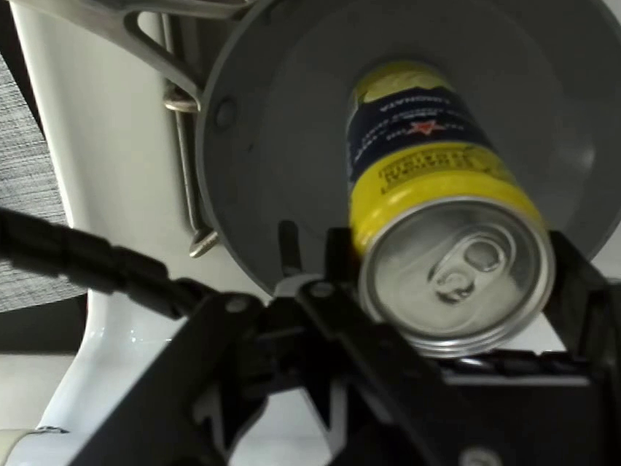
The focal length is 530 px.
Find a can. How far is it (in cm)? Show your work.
Pixel: (449, 235)
Opposite edges: (361, 259), (501, 162)
Apparent span = sqrt((501 - 361)^2 + (259 - 162)^2) = 170 px
True span ≈ 5.2 cm
Depth = focal length * true span / apparent span = 530 * 5.2 / 170 = 16.2 cm
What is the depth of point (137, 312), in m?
0.39
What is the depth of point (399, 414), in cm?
7.7
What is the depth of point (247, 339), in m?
0.11
